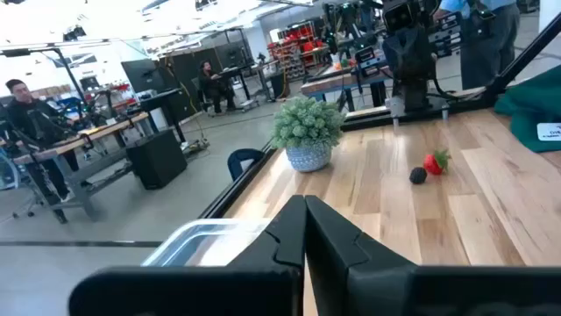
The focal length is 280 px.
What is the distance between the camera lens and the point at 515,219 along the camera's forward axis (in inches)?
12.15

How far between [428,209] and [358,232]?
33.8 centimetres

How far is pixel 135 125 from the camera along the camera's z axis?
3742mm

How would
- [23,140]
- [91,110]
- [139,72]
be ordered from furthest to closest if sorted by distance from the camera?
[139,72] > [91,110] > [23,140]

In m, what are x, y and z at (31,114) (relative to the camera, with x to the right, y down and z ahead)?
(-2.790, -0.510, 3.114)

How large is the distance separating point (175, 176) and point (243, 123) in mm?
1959

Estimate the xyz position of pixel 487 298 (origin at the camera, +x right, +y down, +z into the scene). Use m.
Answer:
(0.026, 0.018, 0.036)

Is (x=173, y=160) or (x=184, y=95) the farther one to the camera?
(x=184, y=95)

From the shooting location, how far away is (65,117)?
3335 millimetres

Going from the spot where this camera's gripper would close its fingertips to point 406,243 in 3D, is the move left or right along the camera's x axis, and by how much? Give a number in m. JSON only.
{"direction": "right", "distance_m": 0.131}

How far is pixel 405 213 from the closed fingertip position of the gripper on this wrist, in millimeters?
305

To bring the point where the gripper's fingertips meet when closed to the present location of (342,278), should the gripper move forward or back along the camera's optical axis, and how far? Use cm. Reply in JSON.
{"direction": "back", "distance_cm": 4.8}

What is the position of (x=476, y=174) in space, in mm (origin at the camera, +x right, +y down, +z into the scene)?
(279, 20, 405)

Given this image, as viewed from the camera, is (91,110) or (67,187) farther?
(91,110)

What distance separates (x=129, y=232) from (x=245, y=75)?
3.794m

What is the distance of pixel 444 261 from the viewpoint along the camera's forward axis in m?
0.285

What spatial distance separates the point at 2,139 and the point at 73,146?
35.44 inches

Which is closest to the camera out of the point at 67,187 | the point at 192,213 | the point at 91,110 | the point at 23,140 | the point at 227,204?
the point at 227,204

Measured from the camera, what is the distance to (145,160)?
11.479 feet

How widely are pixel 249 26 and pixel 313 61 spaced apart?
137.8 cm

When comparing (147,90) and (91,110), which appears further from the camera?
(147,90)

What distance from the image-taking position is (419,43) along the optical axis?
0.589 metres

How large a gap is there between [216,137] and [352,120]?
461.3 centimetres

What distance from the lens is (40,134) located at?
312.7cm

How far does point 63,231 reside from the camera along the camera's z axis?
3.231 meters

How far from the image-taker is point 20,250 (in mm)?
3063

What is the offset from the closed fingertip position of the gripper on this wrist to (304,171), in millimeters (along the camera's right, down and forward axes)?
(34, 3, 466)
